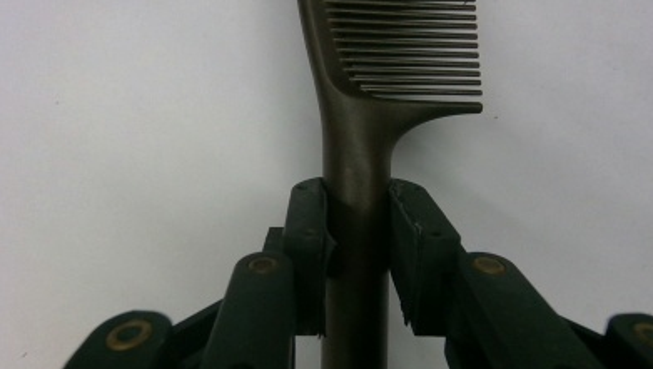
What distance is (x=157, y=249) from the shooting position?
129 mm

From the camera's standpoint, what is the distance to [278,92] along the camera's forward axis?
0.13m

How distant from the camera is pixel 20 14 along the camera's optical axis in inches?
5.07

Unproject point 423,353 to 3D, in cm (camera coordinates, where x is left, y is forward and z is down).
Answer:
(-3.4, 12.7, 5.9)

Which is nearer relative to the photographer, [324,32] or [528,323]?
[528,323]

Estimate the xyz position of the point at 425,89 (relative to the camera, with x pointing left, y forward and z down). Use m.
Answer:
(-0.022, 0.082, -0.021)

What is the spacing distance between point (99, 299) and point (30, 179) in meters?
0.05

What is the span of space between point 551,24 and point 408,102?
90 mm

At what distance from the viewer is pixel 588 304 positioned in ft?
0.43

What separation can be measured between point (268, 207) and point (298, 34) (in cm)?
6.3

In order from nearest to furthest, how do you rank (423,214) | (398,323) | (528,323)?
(528,323)
(423,214)
(398,323)

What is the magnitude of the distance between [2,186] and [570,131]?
0.20 metres

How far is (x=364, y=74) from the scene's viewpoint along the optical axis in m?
0.08

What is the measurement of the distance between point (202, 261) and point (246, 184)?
32mm

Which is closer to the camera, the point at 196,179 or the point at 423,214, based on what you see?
the point at 423,214

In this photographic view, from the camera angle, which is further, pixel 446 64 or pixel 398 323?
pixel 398 323

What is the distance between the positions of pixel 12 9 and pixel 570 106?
0.664 ft

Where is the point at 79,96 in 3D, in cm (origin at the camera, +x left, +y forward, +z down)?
(8.9, 12.9, -3.2)

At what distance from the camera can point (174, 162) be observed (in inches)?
5.09

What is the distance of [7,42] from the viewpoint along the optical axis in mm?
129

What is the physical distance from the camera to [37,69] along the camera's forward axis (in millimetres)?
129

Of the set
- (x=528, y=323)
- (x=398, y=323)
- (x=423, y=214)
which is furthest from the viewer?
(x=398, y=323)

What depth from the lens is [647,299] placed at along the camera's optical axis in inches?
5.15
